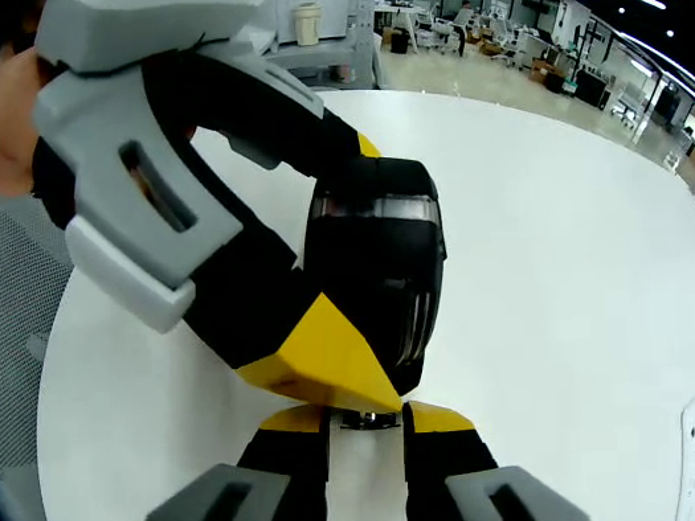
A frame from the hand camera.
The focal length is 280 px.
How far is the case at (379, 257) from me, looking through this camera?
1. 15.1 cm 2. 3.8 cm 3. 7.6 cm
3
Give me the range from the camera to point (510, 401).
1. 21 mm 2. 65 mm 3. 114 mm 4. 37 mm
3
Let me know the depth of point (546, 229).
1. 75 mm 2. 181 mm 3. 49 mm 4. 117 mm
2
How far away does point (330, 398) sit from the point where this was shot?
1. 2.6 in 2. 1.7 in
1
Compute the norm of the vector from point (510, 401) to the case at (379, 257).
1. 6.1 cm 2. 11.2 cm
2
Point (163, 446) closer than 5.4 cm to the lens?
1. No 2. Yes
1
